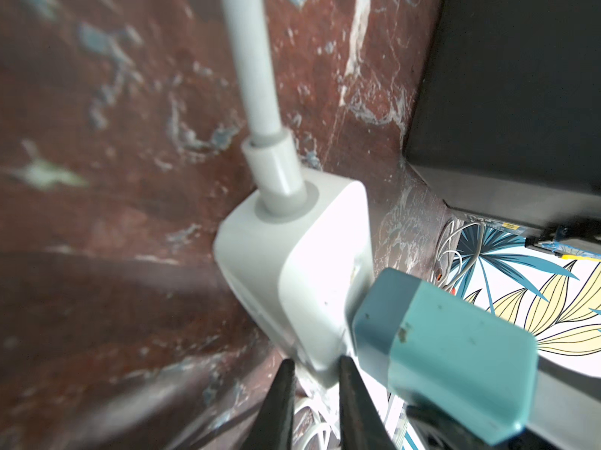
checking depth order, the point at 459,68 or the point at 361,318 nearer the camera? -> The point at 361,318.
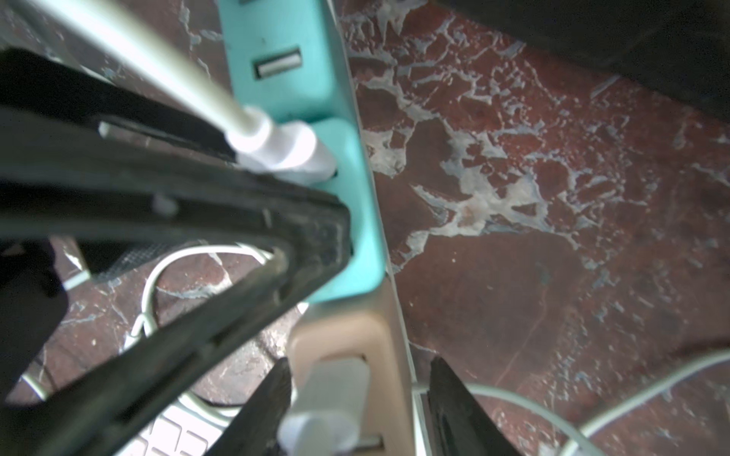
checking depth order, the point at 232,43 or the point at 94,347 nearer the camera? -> The point at 232,43.
